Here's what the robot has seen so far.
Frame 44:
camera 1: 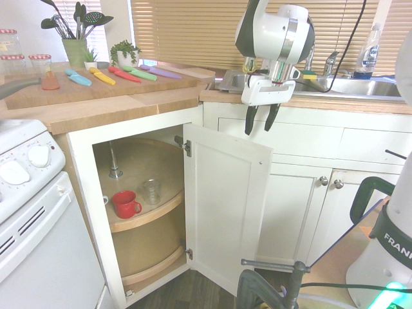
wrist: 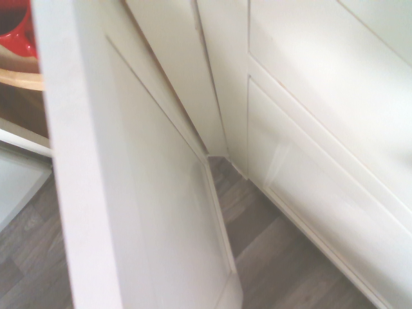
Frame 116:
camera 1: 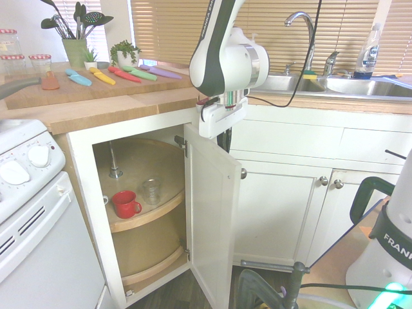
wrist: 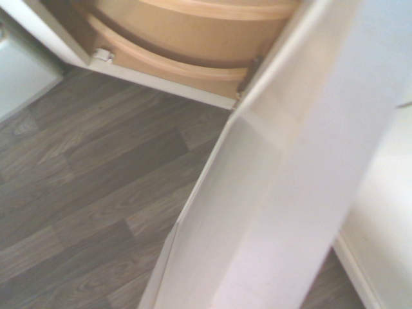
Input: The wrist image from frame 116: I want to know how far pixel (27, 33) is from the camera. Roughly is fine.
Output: About 689 millimeters from the camera.
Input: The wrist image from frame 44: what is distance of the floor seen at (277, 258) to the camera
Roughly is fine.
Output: Roughly 916 millimeters from the viewpoint.
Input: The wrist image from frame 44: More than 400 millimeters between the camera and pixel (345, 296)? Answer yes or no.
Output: yes
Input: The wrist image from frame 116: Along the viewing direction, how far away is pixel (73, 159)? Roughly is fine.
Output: Close to 884 millimeters.
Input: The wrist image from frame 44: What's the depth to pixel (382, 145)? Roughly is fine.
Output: Roughly 222 millimeters.
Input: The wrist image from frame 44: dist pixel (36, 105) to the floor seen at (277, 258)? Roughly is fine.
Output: Around 652 millimeters.
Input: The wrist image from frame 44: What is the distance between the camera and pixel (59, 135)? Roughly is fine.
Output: I'd say 170 millimeters.
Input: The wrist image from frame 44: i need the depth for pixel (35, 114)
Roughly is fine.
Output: The depth is 895 millimeters.
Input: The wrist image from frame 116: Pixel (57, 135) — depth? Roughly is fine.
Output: Its depth is about 884 millimeters.
